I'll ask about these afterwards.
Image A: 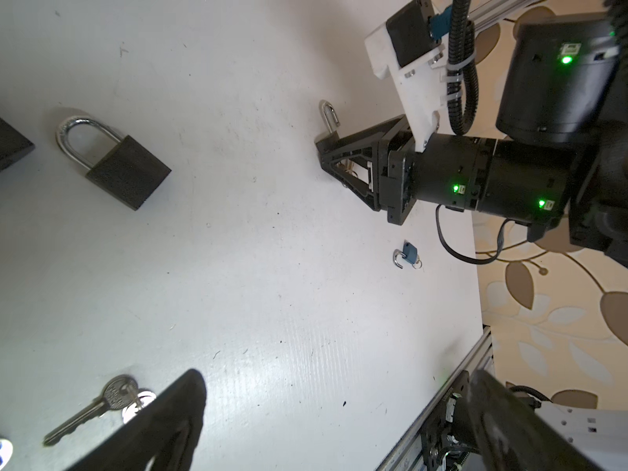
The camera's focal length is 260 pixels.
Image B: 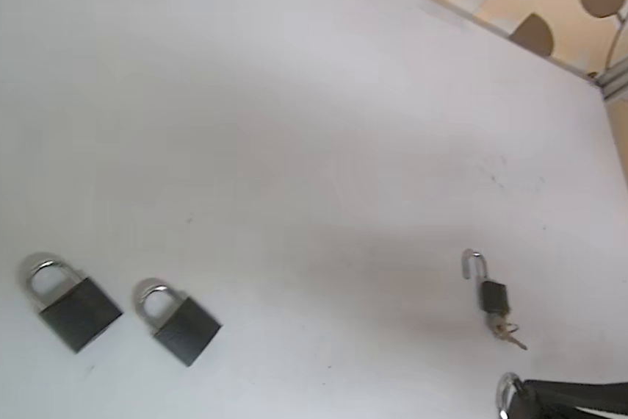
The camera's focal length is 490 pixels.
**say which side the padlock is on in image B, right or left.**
left

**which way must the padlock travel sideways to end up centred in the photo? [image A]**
right

